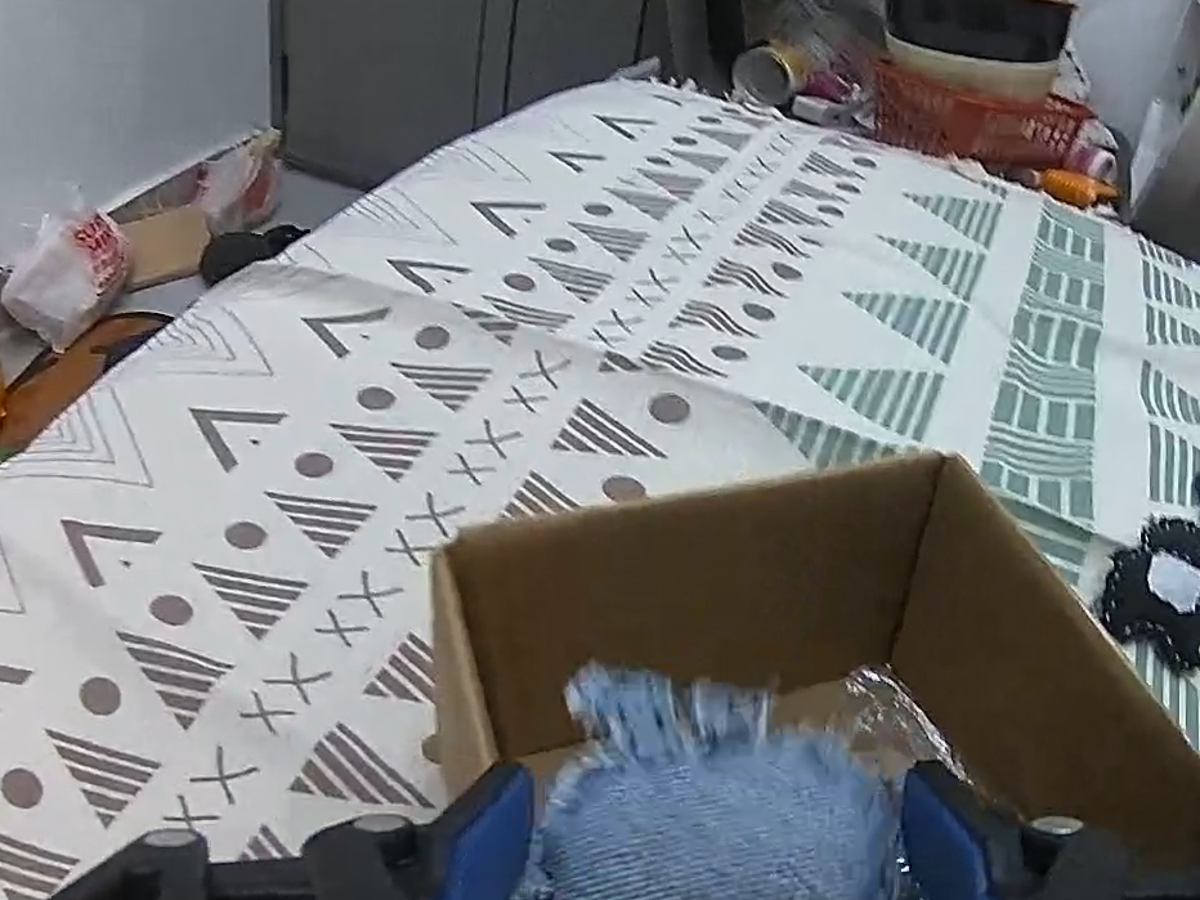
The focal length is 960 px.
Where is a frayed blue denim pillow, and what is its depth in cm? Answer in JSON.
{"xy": [706, 853], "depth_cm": 13.1}
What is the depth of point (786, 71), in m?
0.832
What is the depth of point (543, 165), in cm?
58.0
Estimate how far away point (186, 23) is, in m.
1.163
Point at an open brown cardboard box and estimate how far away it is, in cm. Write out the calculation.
Position in the image: (1039, 644)
Edge pixels: (435, 595), (1131, 669)
Size in the image = √((1131 - 435)² + (669 - 595)²) = 700 px
Real size ≈ 17.2 cm
Distance = focal length · real size / size in the image = 960 · 17.2 / 700 = 23.6 cm
